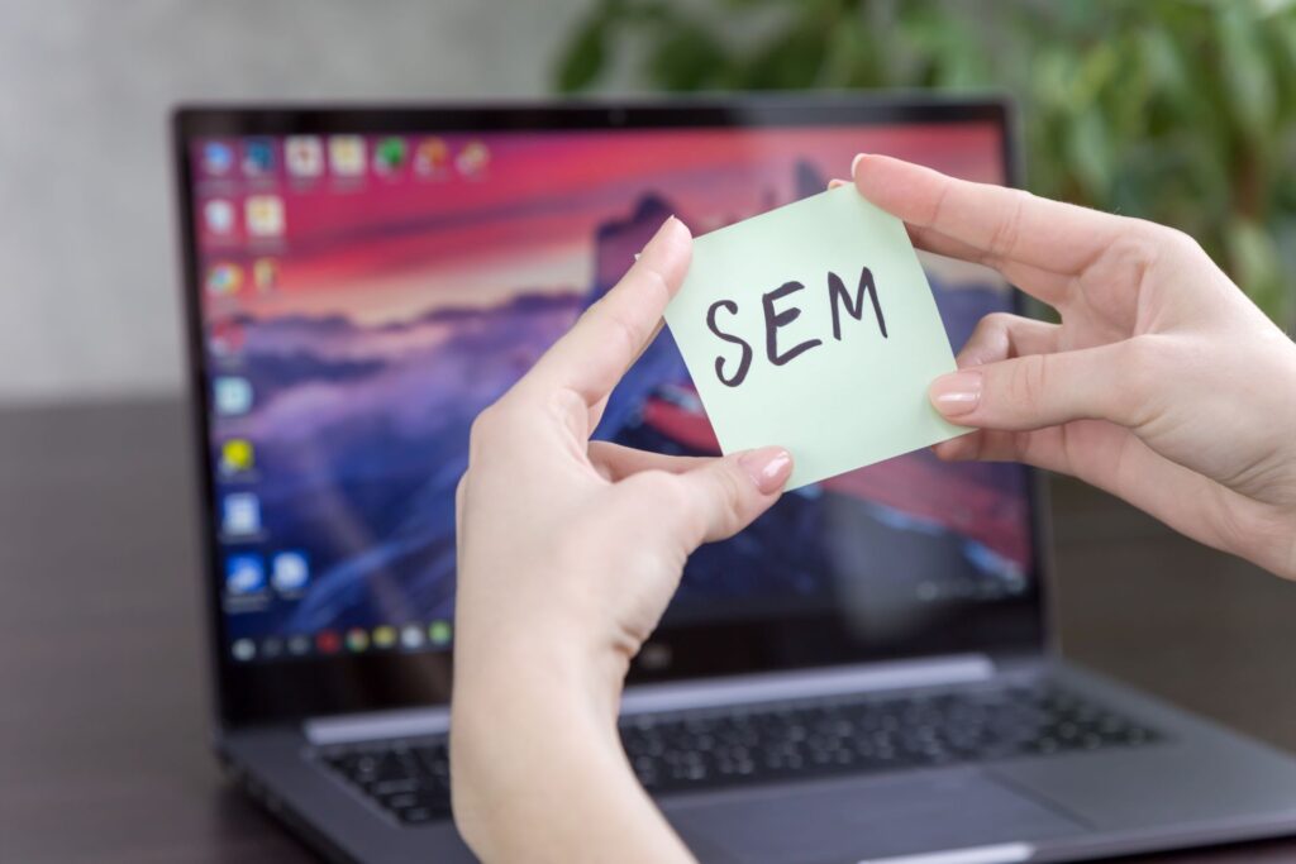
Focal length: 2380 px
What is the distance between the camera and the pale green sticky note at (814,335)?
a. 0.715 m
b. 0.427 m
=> a. 0.715 m
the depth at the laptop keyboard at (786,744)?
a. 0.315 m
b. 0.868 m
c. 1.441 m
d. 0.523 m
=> b. 0.868 m
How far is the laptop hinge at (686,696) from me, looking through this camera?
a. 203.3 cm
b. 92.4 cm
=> b. 92.4 cm
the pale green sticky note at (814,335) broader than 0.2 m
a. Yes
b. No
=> b. No
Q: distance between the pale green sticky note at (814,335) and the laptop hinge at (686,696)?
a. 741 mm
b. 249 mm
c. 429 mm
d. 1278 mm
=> b. 249 mm
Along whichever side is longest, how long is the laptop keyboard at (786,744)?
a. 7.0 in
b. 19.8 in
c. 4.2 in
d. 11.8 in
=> d. 11.8 in
